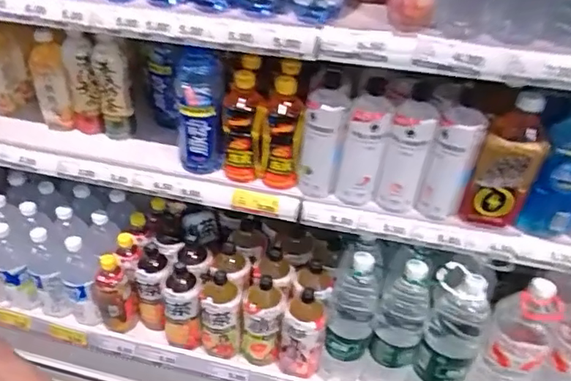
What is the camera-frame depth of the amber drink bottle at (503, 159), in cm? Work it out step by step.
Edges: (537, 91), (481, 225)
True size parallel to the image plane ≈ 22.5 cm
Size in the image = √((537 − 481)² + (225 − 91)²) = 145 px
Focal length ≈ 530 px
Depth = focal length × true size / size in the image = 530 × 22.5 / 145 = 82.2 cm
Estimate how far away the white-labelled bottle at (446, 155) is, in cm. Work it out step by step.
Edges: (470, 107), (432, 219)
True size parallel to the image plane ≈ 18.9 cm
Size in the image = √((470 − 432)² + (219 − 107)²) = 118 px
Depth = focal length × true size / size in the image = 530 × 18.9 / 118 = 84.9 cm
